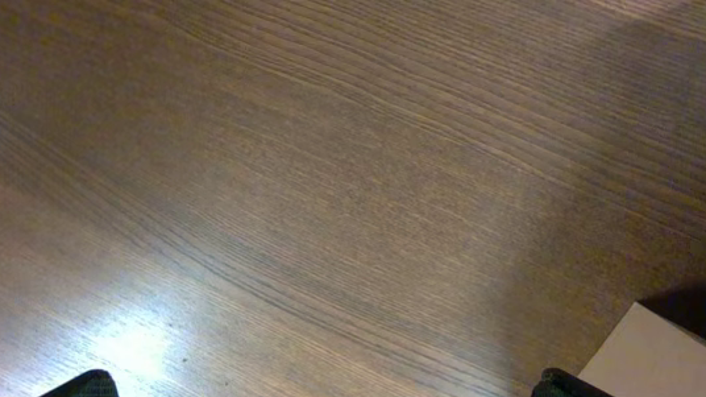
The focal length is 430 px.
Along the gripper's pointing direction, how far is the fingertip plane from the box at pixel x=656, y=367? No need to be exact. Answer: The box at pixel x=656, y=367: 0.10 m.
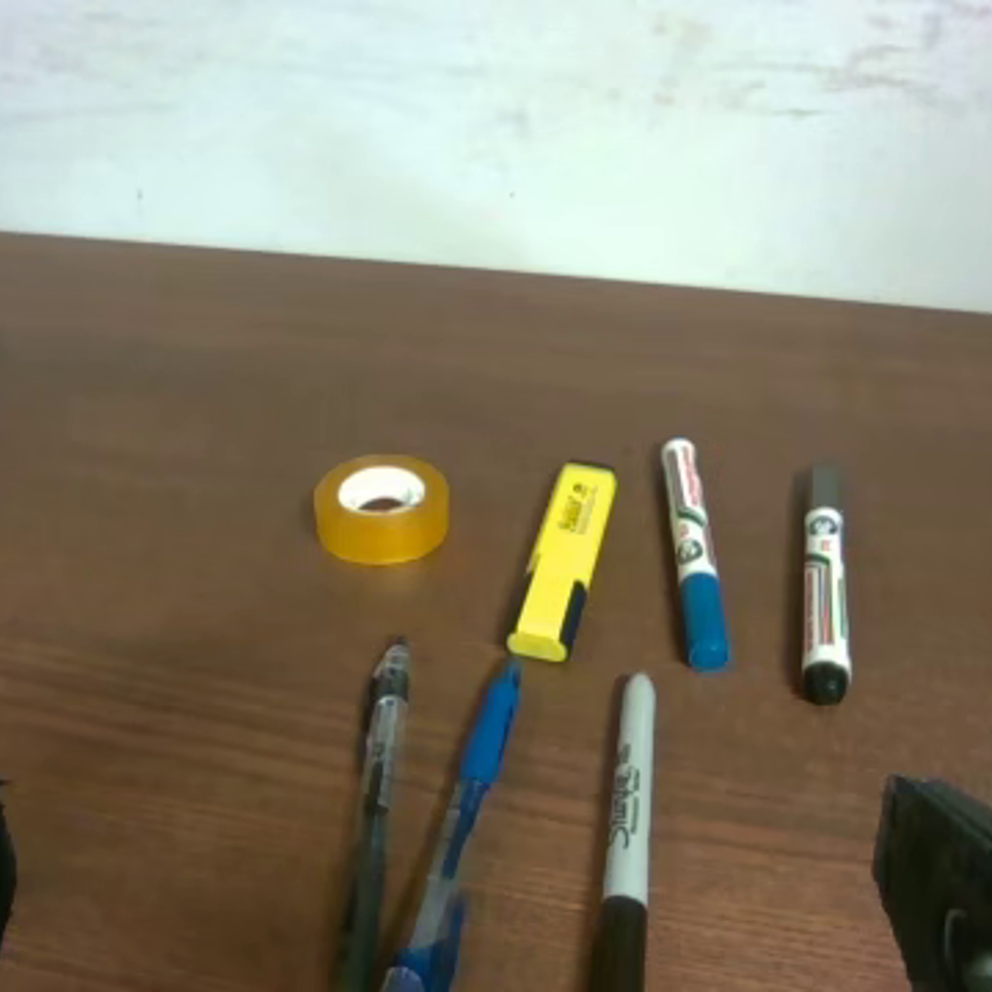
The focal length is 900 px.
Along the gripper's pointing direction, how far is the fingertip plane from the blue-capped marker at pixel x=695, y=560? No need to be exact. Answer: The blue-capped marker at pixel x=695, y=560: 0.24 m.
